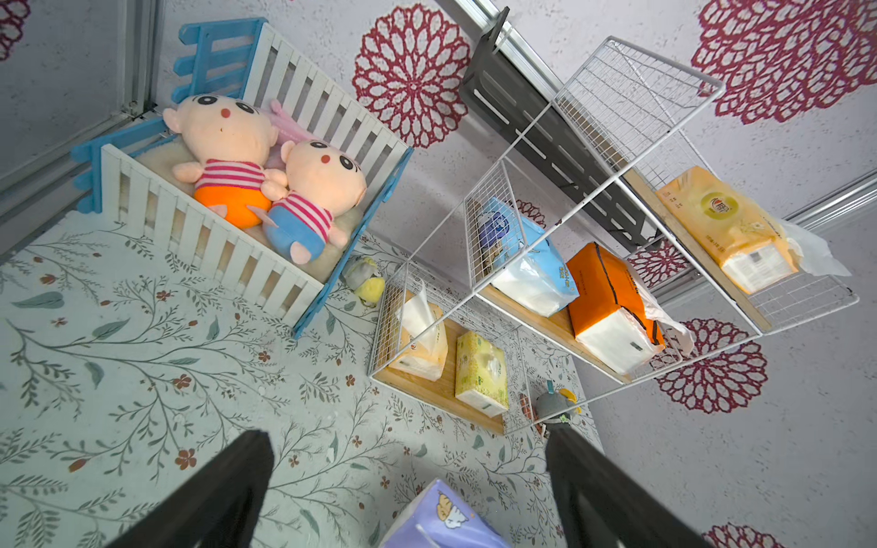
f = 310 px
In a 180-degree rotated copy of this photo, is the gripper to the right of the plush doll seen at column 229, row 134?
No

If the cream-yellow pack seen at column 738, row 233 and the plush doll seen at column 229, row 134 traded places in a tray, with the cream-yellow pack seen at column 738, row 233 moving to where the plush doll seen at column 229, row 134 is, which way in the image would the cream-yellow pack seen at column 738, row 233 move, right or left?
Left

